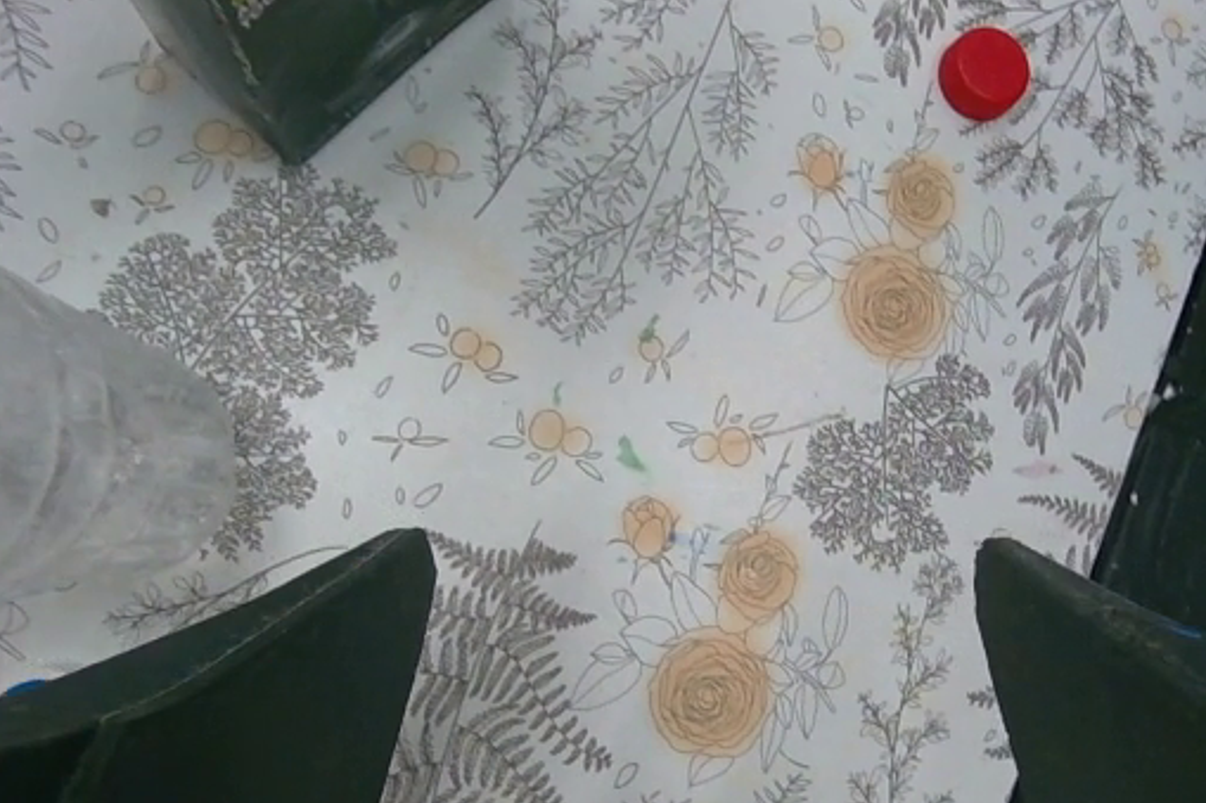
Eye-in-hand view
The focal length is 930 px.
Operator: If the red cap at 982,69 tows the bottle at 103,470 behind it, which way is the pair heading in the image, right or left?
A: left
B: right
Robot: B
Operator: If the bottle at 103,470 got shoved toward the red cap at 982,69, would it move to the right from the camera's view?
A: yes
B: no
Robot: A
Operator: Is it false that the red cap at 982,69 is closer to the camera than the bottle at 103,470?
A: no
B: yes
Robot: B
